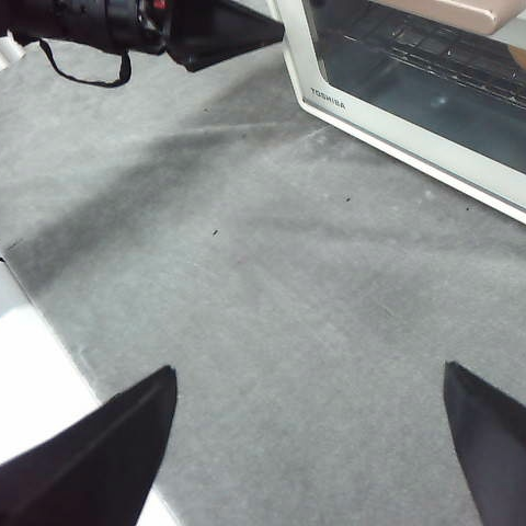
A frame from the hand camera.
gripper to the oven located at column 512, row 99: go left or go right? right
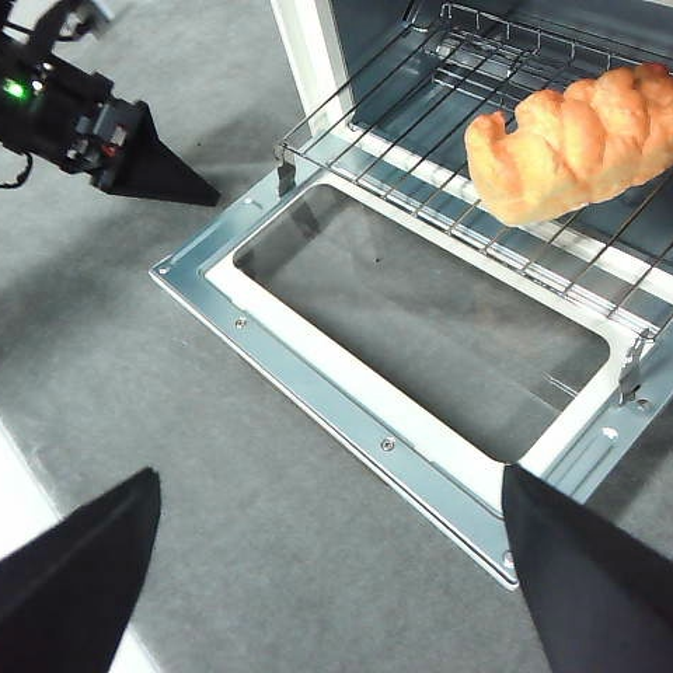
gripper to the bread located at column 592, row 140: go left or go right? right
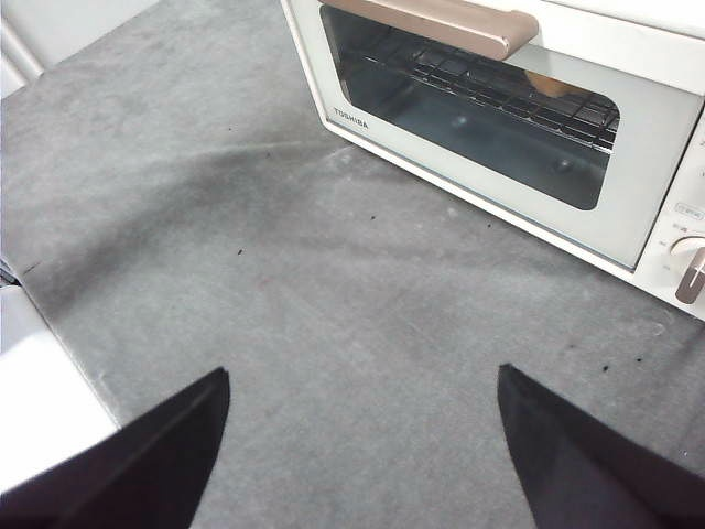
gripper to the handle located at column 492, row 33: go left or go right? right
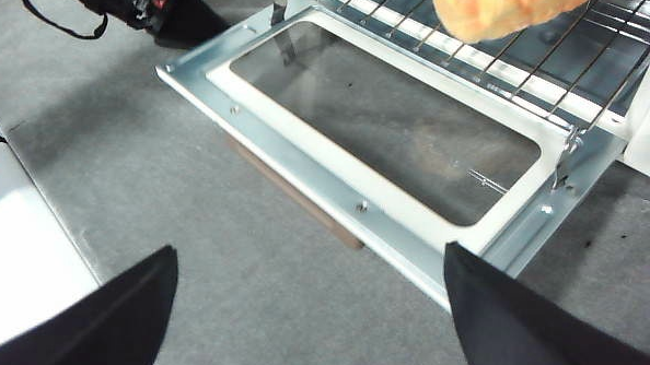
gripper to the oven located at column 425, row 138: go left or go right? right
